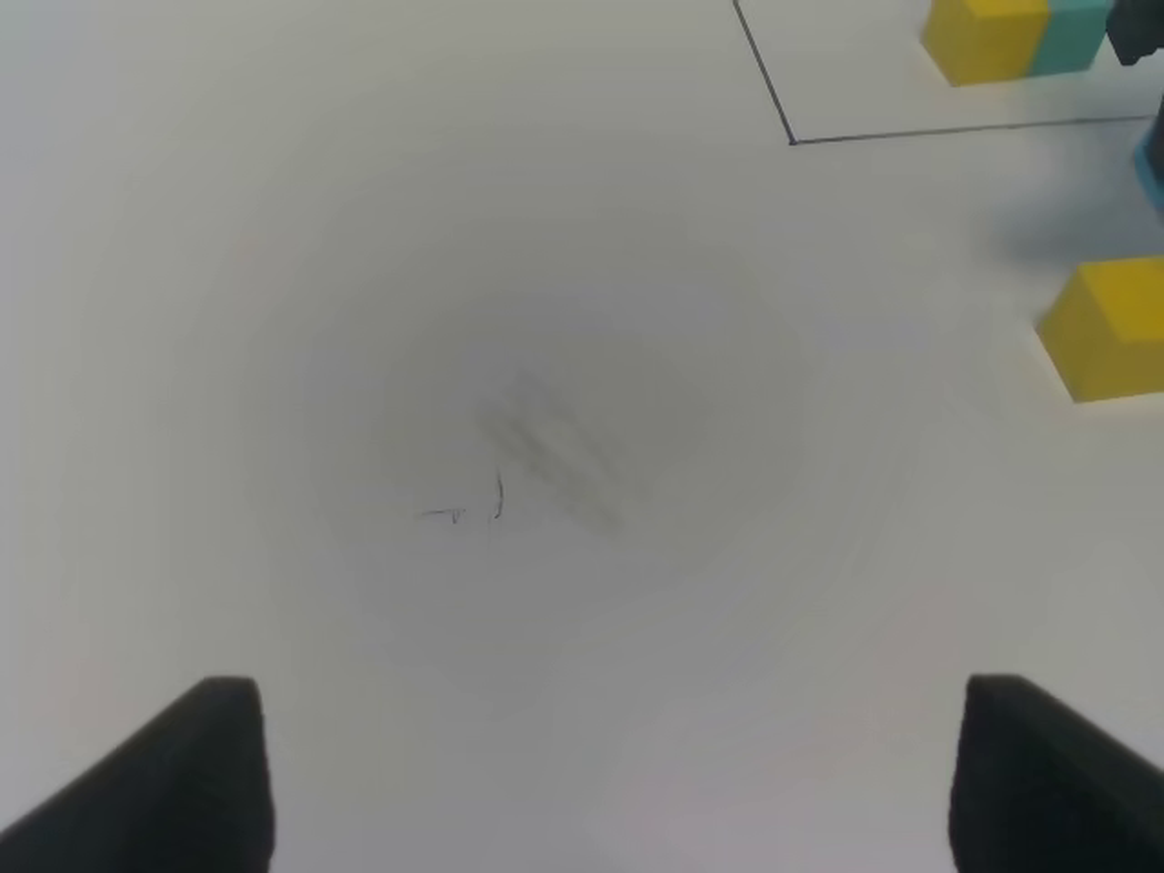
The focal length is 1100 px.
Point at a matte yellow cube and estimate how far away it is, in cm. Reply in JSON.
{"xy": [1101, 331], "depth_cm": 42.4}
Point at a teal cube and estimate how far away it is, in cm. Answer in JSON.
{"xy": [1077, 28], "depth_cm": 54.5}
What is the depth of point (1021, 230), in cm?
49.7
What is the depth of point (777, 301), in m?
0.463
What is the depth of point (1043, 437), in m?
0.430
